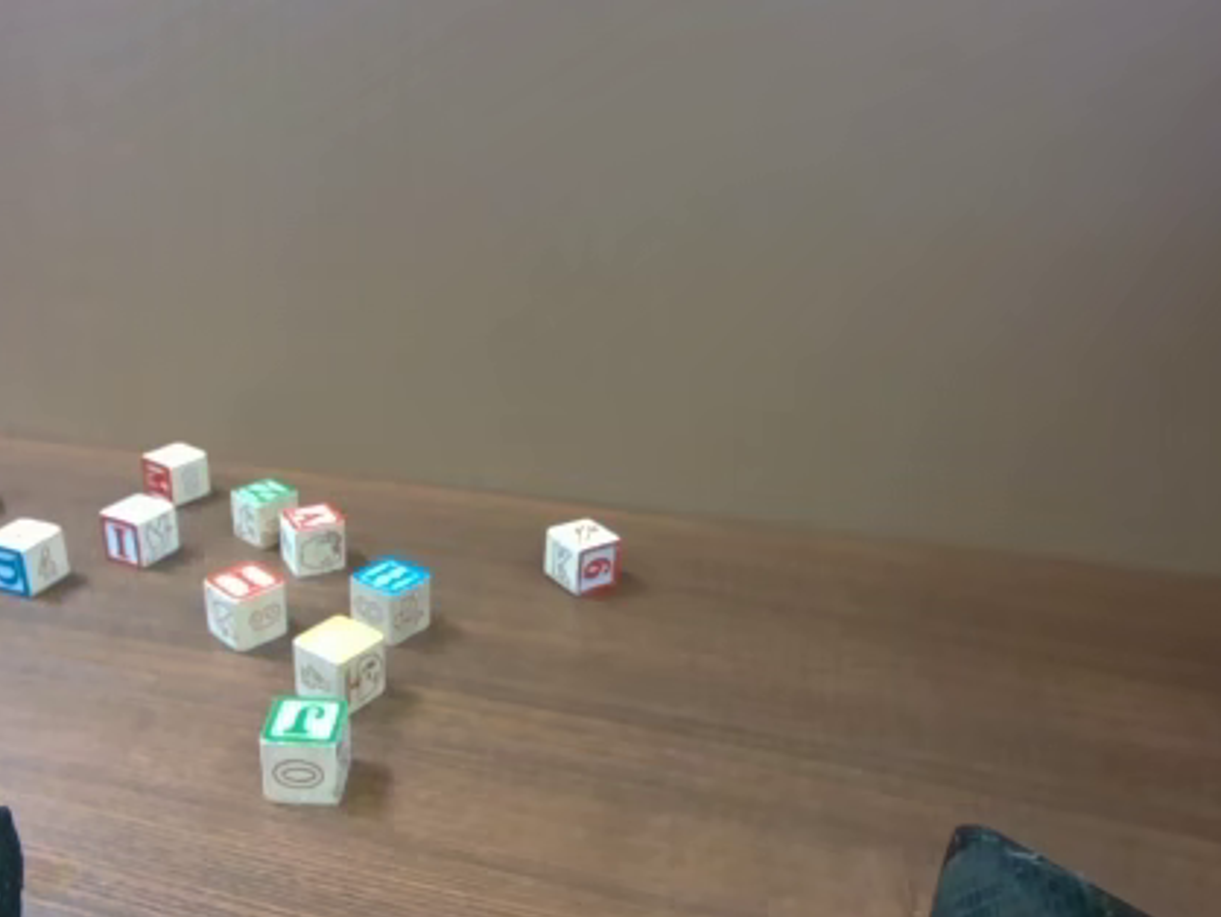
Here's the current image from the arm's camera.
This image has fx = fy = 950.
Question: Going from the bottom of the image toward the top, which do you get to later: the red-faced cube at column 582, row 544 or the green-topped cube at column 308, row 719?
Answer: The red-faced cube

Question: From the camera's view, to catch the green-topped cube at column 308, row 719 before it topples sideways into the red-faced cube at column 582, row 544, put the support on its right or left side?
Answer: Right

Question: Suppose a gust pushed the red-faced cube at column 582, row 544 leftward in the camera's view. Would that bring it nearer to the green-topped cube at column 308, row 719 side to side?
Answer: Yes

